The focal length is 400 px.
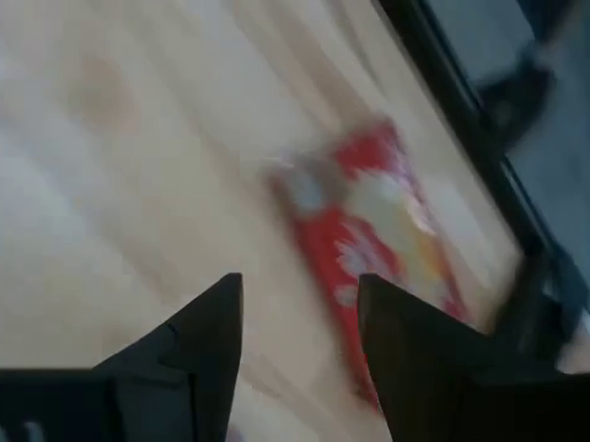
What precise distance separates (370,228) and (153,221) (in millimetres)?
138

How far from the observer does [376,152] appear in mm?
275

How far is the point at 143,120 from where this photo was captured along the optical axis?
0.612 ft

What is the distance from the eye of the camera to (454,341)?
0.070 meters

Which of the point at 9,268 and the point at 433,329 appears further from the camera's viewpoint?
the point at 9,268

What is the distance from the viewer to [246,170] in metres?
0.216

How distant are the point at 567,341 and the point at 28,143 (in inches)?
17.06

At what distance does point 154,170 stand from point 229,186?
1.58 inches

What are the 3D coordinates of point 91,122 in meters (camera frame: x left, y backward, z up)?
(0.092, -0.173, 0.045)

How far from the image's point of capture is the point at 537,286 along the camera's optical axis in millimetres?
350

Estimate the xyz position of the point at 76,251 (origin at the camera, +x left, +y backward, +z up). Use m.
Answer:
(0.094, -0.164, -0.013)

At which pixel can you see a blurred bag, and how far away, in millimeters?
[376, 246], 258 millimeters

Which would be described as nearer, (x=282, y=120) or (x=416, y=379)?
(x=416, y=379)

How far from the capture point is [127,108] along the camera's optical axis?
18.3 cm

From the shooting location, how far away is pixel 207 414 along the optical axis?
2.74 inches

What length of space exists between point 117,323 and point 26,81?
111 mm

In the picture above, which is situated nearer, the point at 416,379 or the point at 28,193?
the point at 416,379

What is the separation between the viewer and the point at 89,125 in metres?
0.172
